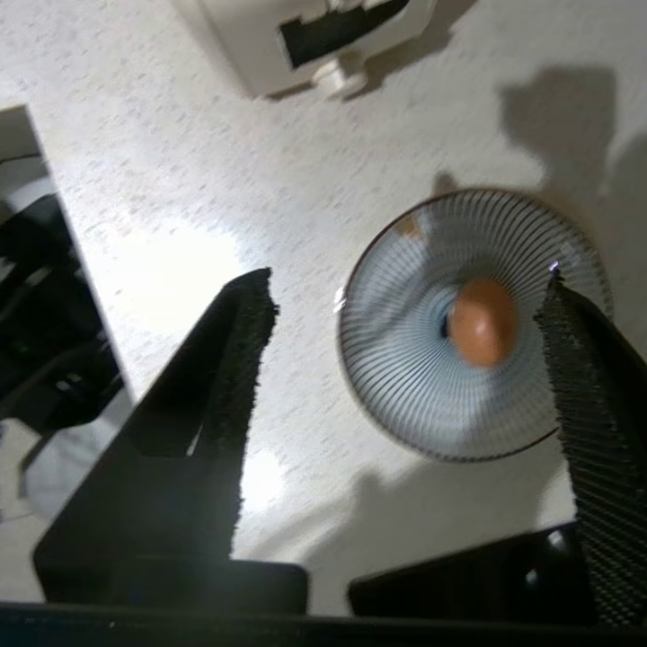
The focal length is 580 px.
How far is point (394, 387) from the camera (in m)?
0.385
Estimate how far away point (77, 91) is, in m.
0.357
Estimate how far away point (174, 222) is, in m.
0.371
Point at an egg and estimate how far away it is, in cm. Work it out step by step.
Pixel: (483, 320)
Opposite edges: (482, 279), (482, 368)
Size in pixels = 368 - 279 = 89 px
Physical size ≈ 5.7 cm
Depth = focal length · physical size / size in pixels = 580 · 5.7 / 89 = 37.1 cm
